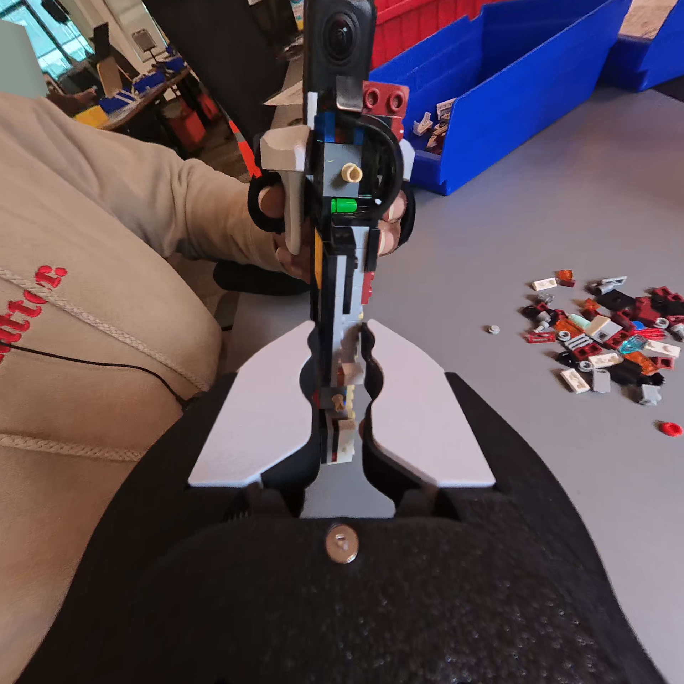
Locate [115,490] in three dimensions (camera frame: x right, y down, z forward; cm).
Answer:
(-13.3, 8.8, 16.9)

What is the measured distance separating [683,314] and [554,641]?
0.268m

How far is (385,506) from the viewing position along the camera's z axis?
18.9 centimetres

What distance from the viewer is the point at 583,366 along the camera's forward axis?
19.9cm

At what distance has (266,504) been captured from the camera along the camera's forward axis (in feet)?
0.191

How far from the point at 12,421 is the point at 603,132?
598 mm

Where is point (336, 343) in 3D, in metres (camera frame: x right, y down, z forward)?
(-0.003, 0.001, 0.126)

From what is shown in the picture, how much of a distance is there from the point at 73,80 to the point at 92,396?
4.812 meters

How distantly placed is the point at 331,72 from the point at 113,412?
26.7 cm

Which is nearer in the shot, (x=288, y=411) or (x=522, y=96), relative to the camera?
(x=288, y=411)

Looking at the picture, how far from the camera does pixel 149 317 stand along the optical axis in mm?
231

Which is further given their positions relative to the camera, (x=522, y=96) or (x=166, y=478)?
(x=522, y=96)

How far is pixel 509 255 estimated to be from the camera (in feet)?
0.919

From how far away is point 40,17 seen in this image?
3.907 m

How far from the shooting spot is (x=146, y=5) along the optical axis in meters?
0.709

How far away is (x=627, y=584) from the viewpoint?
14.1 cm

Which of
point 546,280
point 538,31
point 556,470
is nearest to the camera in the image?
point 556,470
